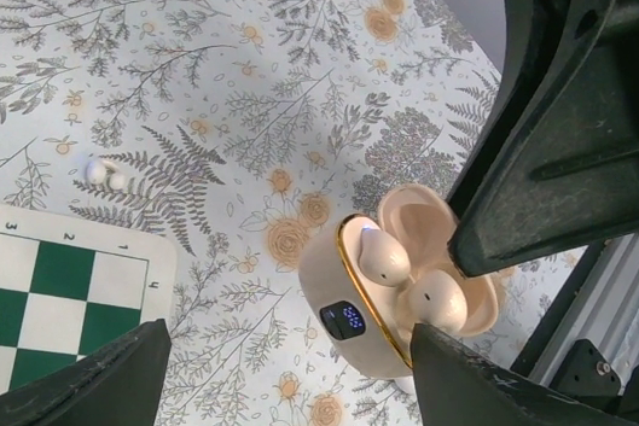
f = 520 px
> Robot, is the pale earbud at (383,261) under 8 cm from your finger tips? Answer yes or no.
Yes.
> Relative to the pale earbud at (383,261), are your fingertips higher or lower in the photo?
Lower.
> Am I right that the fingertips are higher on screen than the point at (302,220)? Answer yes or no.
No.
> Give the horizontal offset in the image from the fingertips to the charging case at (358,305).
Right: 2 cm.
